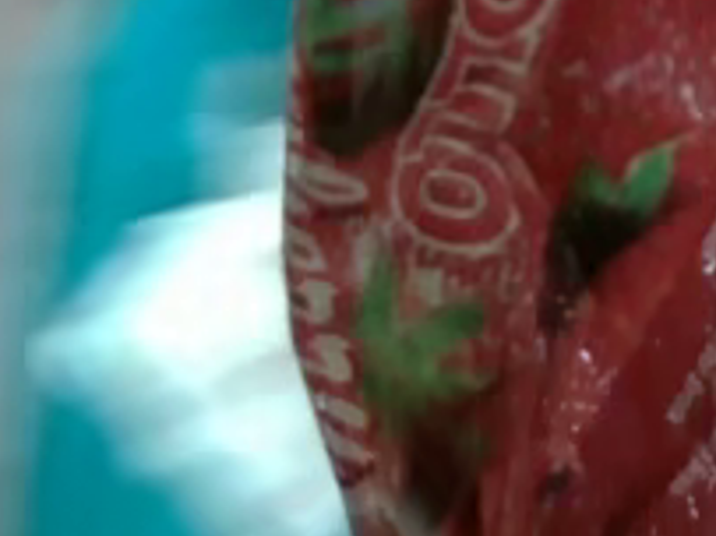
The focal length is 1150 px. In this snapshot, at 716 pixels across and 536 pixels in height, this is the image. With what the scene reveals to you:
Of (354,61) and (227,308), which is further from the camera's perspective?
(227,308)

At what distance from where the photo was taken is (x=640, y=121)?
86mm

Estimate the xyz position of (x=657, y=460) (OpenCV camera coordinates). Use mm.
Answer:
(23, 15, 85)

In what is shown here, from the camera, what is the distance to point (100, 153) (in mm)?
209

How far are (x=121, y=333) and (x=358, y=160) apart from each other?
0.123 meters

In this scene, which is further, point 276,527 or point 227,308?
point 276,527

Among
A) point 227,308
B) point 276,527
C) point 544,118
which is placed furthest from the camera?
point 276,527

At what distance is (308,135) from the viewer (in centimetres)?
9.5

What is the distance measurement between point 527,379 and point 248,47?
5.32 inches

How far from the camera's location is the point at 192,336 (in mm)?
201

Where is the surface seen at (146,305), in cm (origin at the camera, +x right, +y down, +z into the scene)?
(-3.6, 0.7, 20.4)

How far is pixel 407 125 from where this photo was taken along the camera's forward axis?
0.299 ft

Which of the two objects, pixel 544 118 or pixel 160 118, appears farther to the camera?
pixel 160 118

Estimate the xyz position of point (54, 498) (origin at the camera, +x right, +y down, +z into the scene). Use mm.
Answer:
(-57, 44, 222)

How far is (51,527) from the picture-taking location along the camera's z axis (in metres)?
0.223

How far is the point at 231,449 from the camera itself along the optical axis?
0.208 meters

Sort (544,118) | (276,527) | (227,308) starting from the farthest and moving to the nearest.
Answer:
(276,527), (227,308), (544,118)

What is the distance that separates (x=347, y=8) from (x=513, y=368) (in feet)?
0.101

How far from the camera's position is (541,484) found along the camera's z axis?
0.086 metres

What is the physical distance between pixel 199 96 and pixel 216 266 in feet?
0.106

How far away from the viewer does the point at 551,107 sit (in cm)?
8.8

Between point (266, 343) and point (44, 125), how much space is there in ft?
0.187

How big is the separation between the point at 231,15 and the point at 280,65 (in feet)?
0.038
